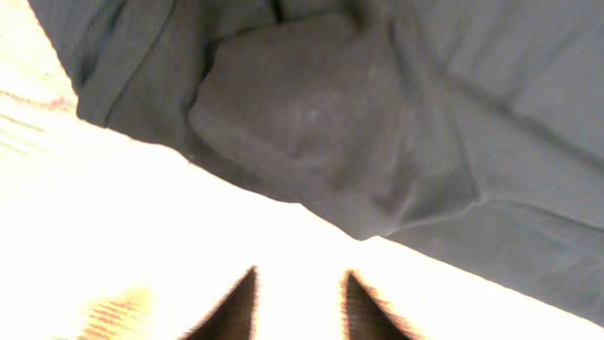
If I'm looking through this camera, how far away is the point at (402,116)?
[A] 31 centimetres [B] 6 centimetres [C] 17 centimetres [D] 10 centimetres
=> [C] 17 centimetres
Who is nearer to the camera, the rumpled fabric located at (377,113) or the point at (407,239)?
[A] the rumpled fabric located at (377,113) [B] the point at (407,239)
=> [A] the rumpled fabric located at (377,113)
Need depth of the point at (177,171) from the camera.
[A] 8 centimetres [B] 17 centimetres
=> [B] 17 centimetres
